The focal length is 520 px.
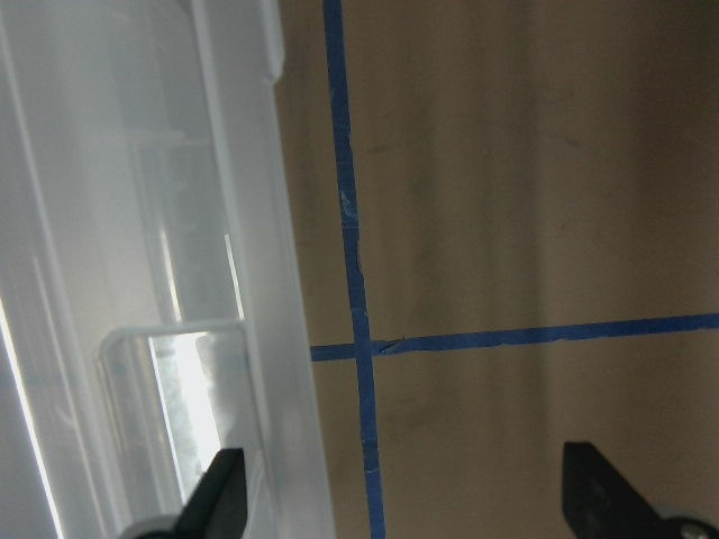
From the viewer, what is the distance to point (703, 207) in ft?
0.987

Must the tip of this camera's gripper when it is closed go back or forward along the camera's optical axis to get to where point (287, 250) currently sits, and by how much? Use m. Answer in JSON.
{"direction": "forward", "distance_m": 0.144}

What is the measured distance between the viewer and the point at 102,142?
28.2 centimetres

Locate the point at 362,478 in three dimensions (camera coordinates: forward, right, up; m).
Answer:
(0.342, 0.001, -0.136)

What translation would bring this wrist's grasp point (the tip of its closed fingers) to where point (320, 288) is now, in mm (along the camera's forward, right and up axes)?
(150, -36, 48)

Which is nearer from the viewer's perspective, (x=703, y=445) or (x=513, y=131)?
(x=513, y=131)

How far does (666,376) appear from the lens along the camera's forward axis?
12.85 inches

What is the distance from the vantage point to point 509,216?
30.2 centimetres

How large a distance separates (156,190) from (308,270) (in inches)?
3.76

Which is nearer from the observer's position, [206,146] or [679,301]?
[206,146]

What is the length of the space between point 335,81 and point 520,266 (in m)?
0.150

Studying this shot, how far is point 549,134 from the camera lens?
29.1cm

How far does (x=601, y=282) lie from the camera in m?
0.312

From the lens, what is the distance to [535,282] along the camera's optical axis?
311 millimetres

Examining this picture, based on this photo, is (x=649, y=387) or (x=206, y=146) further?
(x=649, y=387)

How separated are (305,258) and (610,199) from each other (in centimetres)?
18.0

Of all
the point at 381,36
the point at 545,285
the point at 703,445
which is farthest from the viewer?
the point at 703,445

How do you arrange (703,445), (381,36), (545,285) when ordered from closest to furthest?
(381,36)
(545,285)
(703,445)

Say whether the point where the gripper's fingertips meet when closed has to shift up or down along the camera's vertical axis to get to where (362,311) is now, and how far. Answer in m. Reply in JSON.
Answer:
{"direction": "up", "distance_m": 0.033}

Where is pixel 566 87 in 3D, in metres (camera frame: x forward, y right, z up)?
(0.285, 0.113, 0.101)

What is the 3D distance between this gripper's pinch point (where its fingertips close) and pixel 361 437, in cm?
18.1

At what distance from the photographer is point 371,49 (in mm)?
280

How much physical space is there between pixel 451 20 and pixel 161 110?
16.3cm

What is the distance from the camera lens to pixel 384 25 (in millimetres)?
277

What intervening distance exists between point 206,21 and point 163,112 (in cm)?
5.3

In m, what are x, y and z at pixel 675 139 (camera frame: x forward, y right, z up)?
(0.292, 0.177, 0.074)

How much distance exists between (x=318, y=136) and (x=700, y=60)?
21.2 centimetres
